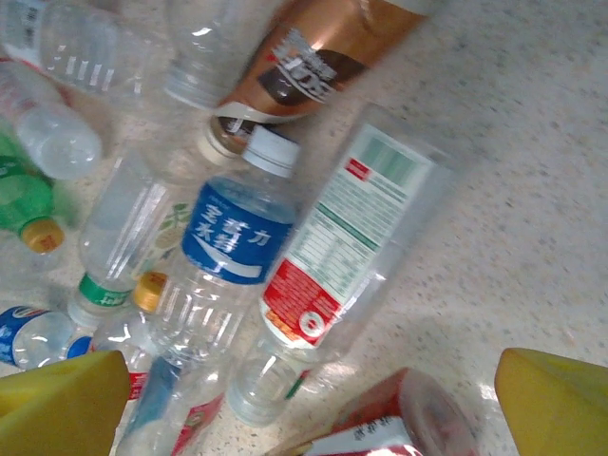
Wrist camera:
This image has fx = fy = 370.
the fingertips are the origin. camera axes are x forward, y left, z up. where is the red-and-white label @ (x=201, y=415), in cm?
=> [16.8, 7.5, -9.5]
